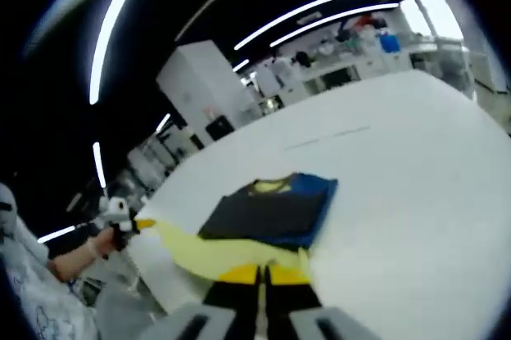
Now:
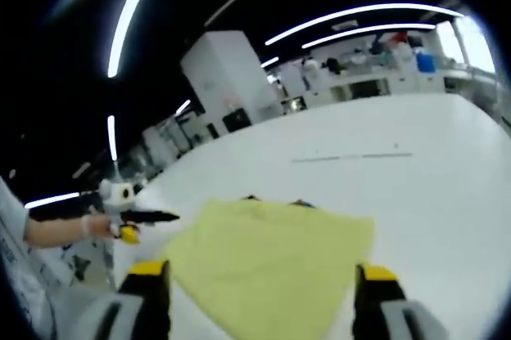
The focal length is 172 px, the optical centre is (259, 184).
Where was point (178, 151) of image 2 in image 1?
[165, 168]
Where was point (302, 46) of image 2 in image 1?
[270, 45]
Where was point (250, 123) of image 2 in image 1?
[232, 129]
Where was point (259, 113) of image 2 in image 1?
[239, 117]
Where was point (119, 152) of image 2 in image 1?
[107, 178]
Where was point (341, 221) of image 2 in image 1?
[324, 178]
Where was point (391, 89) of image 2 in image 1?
[360, 74]
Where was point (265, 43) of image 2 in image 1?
[234, 48]
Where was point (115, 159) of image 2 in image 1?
[104, 186]
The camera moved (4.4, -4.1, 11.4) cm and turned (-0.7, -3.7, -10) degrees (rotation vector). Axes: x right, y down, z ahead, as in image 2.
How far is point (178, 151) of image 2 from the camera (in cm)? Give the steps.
Match in image 1: (165, 168)
Lens distortion: too large to triangulate
Depth ≈ 573.3 cm
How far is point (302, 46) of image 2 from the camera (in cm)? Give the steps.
Match in image 1: (270, 45)
Lens distortion: too large to triangulate
Depth ≈ 461.8 cm
